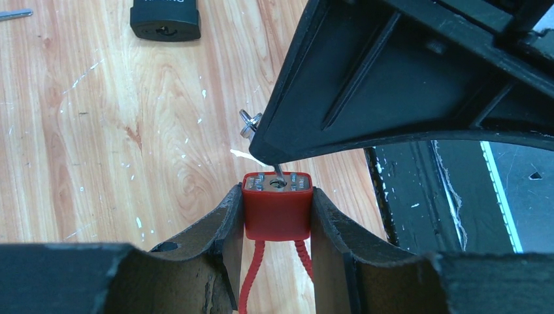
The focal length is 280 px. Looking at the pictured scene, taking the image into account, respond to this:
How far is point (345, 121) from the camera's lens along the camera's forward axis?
0.11 m

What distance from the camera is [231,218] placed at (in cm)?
9.9

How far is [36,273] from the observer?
32 millimetres

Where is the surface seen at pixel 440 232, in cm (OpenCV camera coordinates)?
(15.4, 7.1, 27.2)

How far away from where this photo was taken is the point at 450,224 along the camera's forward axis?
274 millimetres

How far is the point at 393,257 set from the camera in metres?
0.07

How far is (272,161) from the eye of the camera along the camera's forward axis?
0.13 m

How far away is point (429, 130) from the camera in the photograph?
9.5cm

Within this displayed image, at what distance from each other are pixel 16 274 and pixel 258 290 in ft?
0.76

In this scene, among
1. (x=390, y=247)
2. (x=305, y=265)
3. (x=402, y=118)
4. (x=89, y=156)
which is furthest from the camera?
(x=89, y=156)

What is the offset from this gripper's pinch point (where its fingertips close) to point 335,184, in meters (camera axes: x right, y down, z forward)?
(0.051, 0.006, 0.116)

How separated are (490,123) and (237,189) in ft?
0.33

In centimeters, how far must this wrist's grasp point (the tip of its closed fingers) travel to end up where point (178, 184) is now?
12.9

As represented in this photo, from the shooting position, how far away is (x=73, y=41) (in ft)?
0.81

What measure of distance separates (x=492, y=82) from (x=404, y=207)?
0.21 m

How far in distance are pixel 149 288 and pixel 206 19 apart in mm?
280

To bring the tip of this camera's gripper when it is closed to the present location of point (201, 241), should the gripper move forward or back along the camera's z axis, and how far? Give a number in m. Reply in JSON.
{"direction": "back", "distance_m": 0.071}

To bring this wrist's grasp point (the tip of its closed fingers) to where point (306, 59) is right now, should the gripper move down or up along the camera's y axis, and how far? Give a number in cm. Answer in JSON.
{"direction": "up", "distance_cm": 5.3}

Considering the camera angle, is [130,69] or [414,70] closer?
[414,70]

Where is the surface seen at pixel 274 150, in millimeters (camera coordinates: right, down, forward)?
(-3, -4, 122)

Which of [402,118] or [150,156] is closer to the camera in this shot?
[402,118]

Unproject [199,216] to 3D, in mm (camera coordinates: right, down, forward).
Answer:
(-71, 49, 243)

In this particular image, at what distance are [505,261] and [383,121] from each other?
2.92 inches

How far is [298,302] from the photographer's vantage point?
244mm

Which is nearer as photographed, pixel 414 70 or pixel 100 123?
pixel 414 70

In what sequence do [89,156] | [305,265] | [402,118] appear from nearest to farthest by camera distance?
[402,118], [305,265], [89,156]

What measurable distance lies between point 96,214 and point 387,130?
0.776 feet
